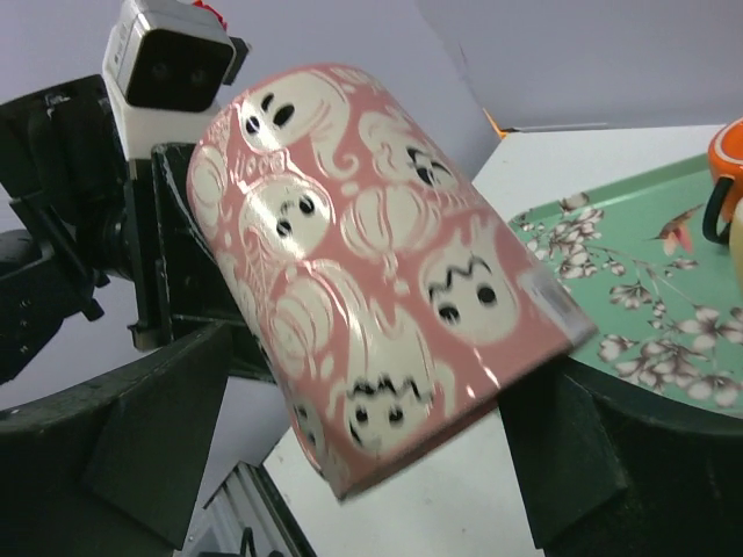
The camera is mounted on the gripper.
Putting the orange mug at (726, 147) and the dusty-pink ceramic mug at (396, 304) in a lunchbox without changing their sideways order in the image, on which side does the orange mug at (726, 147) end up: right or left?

right

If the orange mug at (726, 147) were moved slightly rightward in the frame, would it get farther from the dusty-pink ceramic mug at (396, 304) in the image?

yes

